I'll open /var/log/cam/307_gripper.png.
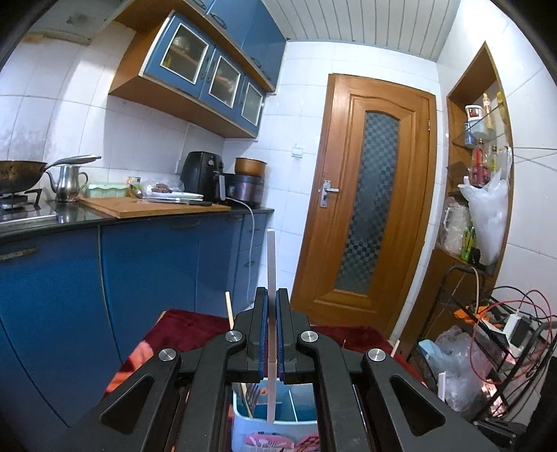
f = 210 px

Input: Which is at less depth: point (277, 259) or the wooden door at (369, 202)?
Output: the wooden door at (369, 202)
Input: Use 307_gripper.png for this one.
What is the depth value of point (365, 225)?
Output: 1.34 meters
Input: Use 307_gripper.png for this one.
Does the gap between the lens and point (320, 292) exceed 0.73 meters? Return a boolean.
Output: true
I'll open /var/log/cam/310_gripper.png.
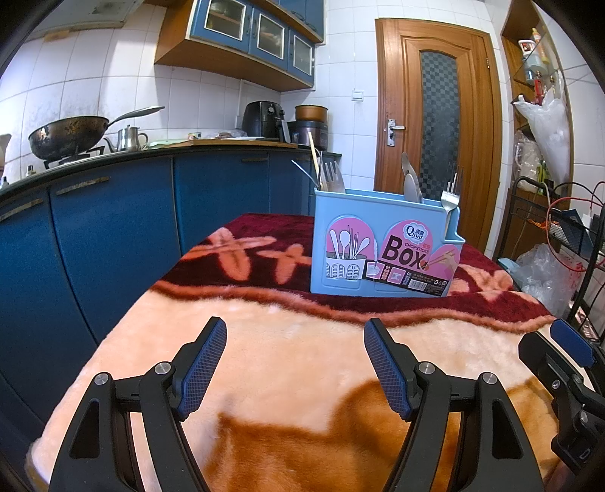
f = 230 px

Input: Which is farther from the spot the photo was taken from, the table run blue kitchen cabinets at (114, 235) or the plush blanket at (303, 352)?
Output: the table run blue kitchen cabinets
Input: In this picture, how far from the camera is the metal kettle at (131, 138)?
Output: 0.71 meters
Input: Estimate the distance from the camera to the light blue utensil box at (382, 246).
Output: 0.23 meters
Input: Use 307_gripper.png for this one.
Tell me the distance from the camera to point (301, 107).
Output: 1.40 meters
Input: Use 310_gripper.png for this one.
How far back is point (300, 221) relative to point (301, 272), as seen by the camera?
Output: 0.21 meters
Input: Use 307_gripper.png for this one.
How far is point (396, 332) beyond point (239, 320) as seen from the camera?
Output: 1.23 meters
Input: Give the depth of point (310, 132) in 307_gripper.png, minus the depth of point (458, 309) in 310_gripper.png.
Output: 1.19 meters
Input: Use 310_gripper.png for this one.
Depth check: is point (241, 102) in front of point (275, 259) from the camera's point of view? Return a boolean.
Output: false
